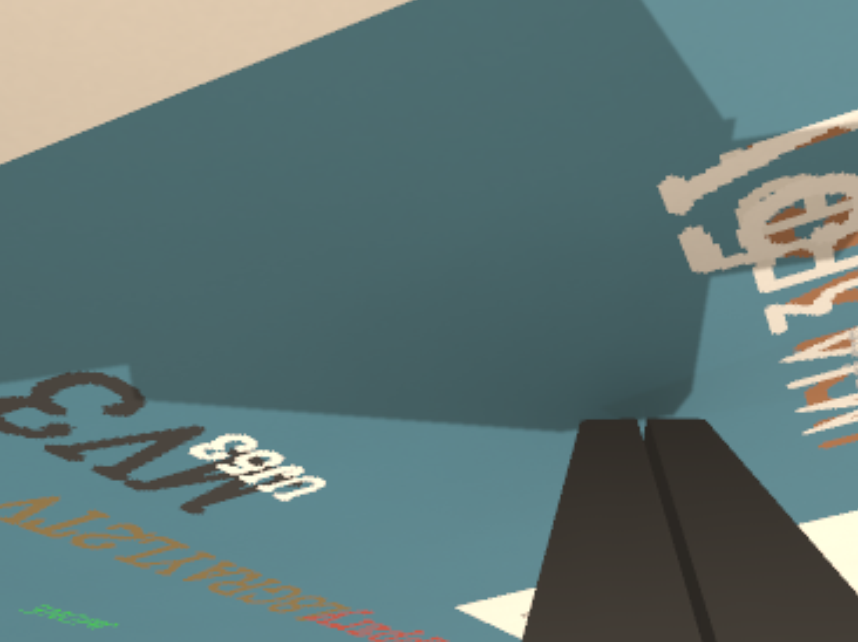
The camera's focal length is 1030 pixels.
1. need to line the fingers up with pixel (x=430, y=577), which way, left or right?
left
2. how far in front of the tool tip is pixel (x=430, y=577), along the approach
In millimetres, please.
16
